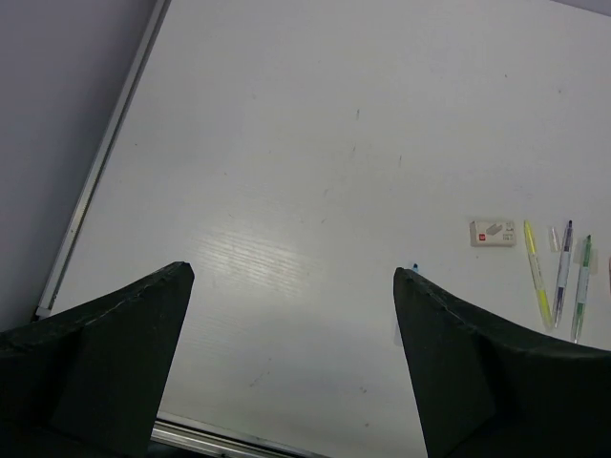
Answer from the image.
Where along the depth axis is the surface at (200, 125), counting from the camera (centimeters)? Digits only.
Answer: 49.8
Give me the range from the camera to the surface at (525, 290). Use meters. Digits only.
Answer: 0.482
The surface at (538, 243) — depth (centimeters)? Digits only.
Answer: 49.3
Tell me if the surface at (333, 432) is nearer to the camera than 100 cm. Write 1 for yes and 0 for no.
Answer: 1
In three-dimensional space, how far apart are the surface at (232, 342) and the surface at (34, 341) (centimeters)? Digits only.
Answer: 39.9
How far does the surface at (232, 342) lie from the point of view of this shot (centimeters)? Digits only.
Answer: 45.3
